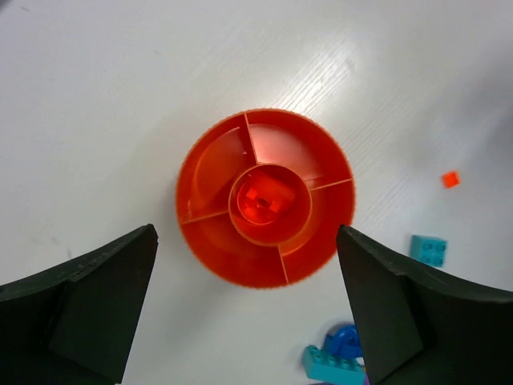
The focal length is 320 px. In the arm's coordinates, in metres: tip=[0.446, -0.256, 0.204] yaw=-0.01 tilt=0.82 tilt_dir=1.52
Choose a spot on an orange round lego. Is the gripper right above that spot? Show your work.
Orange round lego: pixel (266, 184)
Spot straight below the gripper: (245, 205)
Error right in the image ≈ 0.019 m
Error up in the image ≈ 0.019 m
Image right, in the arm's axes = (cos(yaw), sin(yaw)) = (cos(-0.01), sin(-0.01)) = (1.000, -0.010)
Image up, in the arm's axes = (-sin(yaw), cos(yaw)) = (0.010, 1.000)
Move = error right × image right + error up × image up = 0.019 × (1.000, -0.010) + 0.019 × (0.010, 1.000) = (0.019, 0.019) m
New position = tip + move = (0.446, -0.256) + (0.019, 0.019) = (0.465, -0.237) m
Distance to move = √(0.019² + 0.019²) = 0.027 m
Lined up (within 0.02 m)? 0.027 ≥ 0.02, so no
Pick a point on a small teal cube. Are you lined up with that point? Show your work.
Small teal cube: pixel (426, 249)
Spot straight below the gripper: (245, 205)
Error right in the image ≈ 0.202 m
Error up in the image ≈ -0.057 m
Image right, in the arm's axes = (cos(yaw), sin(yaw)) = (cos(-0.01), sin(-0.01)) = (1.000, -0.010)
Image up, in the arm's axes = (-sin(yaw), cos(yaw)) = (0.010, 1.000)
Move = error right × image right + error up × image up = 0.202 × (1.000, -0.010) + (-0.057) × (0.010, 1.000) = (0.201, -0.059) m
New position = tip + move = (0.446, -0.256) + (0.201, -0.059) = (0.647, -0.315) m
Distance to move = √(0.201² + (-0.059)²) = 0.209 m
Lined up (within 0.02 m)? 0.209 ≥ 0.02, so no
